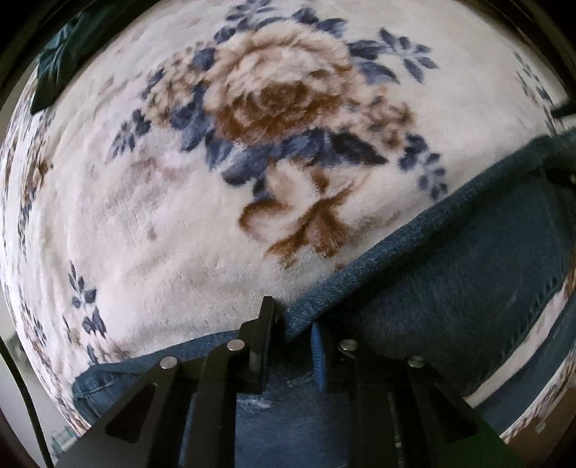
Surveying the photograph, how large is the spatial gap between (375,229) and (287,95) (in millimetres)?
96

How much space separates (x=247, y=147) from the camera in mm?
118

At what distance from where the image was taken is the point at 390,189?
111mm

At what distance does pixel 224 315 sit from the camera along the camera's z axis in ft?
0.416

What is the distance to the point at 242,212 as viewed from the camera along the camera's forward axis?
0.399ft

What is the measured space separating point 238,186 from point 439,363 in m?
0.156

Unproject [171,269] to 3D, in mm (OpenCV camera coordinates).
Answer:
(-77, 17, 128)

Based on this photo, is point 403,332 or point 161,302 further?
point 161,302

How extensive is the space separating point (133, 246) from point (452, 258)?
0.675 feet

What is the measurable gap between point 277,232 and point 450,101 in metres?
0.154

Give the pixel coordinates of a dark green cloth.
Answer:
(54, 65)

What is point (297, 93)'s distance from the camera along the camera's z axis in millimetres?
112

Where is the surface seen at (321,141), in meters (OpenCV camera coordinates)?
(0.018, -0.057, 0.113)

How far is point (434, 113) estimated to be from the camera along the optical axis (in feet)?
0.337

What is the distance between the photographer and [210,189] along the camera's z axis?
0.123 m

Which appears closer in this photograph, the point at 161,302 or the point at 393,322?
the point at 393,322

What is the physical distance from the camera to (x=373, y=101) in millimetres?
108
